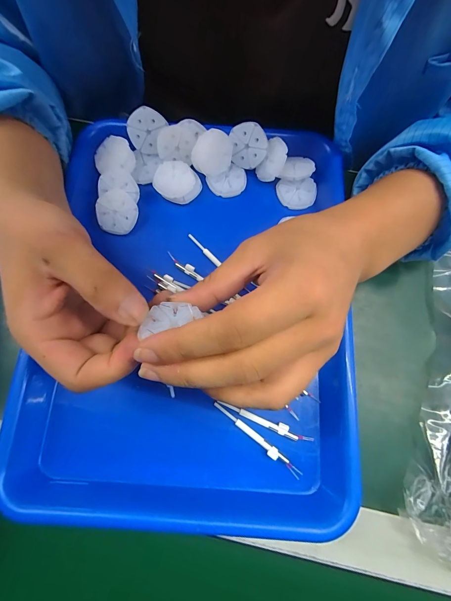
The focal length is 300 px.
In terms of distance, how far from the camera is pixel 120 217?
267 millimetres

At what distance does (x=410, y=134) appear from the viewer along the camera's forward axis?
22.1 cm

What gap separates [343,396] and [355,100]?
21.7 centimetres

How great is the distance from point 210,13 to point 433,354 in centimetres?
32.9

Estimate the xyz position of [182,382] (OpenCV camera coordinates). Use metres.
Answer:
(-0.022, 0.042, 0.152)

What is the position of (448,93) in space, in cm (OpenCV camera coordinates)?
(17.1, -15.9, 22.6)

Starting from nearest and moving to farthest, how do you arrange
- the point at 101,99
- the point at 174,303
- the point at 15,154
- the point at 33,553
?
the point at 174,303 → the point at 15,154 → the point at 101,99 → the point at 33,553

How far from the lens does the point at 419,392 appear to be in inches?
9.40

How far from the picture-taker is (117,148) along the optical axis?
0.28 metres

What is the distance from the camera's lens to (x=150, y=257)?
0.868 feet

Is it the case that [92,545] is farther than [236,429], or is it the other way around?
[92,545]

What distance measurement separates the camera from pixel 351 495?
19.9cm

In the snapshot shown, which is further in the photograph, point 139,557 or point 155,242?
point 139,557

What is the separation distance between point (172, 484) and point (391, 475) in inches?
6.62

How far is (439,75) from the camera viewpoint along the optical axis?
0.21m

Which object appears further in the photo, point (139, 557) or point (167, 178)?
point (139, 557)

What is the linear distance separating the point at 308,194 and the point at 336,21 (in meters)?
0.12

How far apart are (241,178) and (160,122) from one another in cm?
8.9

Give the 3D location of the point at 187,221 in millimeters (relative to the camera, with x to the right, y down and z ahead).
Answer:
(-36, -75, 279)

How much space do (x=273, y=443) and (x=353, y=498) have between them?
0.200 feet

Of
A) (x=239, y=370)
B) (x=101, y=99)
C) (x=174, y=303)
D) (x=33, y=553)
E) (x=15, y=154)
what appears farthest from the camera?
(x=33, y=553)

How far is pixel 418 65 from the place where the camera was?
0.698ft

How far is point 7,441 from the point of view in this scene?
0.672 feet
